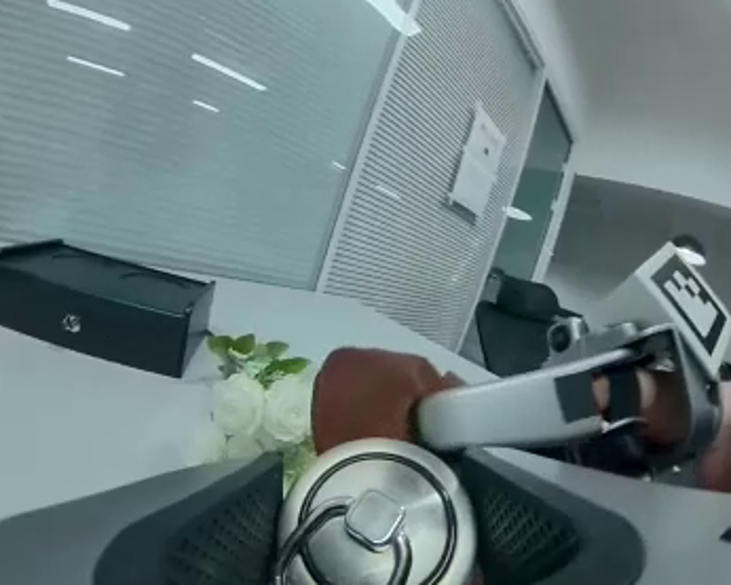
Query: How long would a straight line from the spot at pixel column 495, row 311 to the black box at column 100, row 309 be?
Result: Roughly 40.5 in.
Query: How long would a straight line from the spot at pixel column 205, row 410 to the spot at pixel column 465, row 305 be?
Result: Roughly 65.3 in.
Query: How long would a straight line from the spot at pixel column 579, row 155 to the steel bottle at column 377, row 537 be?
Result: Roughly 126.7 in.
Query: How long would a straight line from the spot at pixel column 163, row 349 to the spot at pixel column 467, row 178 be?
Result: Roughly 55.3 in.
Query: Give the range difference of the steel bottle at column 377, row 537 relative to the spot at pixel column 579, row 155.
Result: Roughly -90.4 in.
